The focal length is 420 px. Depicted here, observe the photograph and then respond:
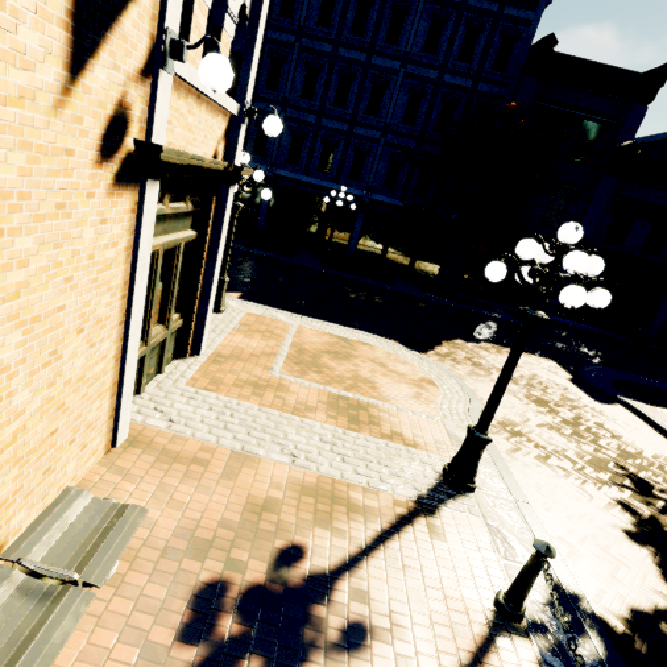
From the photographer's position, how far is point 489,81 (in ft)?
65.3

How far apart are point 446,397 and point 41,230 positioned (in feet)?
26.7

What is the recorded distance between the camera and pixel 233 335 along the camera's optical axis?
9.08 m

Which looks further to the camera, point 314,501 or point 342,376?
point 342,376

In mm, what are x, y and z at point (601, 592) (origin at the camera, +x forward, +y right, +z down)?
(5194, 3095, 3022)

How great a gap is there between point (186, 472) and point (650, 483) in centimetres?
839

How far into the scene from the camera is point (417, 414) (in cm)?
791

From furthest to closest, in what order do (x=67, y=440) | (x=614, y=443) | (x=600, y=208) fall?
(x=600, y=208) > (x=614, y=443) > (x=67, y=440)

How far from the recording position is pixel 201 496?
451cm

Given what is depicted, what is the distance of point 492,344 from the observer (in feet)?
49.4

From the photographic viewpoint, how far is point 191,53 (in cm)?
444

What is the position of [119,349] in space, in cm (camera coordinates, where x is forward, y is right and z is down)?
(434, -231, 18)

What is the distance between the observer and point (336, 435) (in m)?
6.44

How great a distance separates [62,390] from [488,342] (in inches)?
555

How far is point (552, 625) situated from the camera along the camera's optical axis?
4.34 m

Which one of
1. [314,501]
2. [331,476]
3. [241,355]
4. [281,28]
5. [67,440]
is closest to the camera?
[67,440]

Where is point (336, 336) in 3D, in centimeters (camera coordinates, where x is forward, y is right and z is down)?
(1106, 5, 9)

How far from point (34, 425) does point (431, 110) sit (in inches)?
850

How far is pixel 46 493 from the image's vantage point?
11.9 feet

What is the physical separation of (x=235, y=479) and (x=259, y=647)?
6.29 feet

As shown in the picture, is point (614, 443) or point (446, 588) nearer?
point (446, 588)

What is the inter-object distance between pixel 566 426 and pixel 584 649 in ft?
20.7

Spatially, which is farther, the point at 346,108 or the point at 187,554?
the point at 346,108
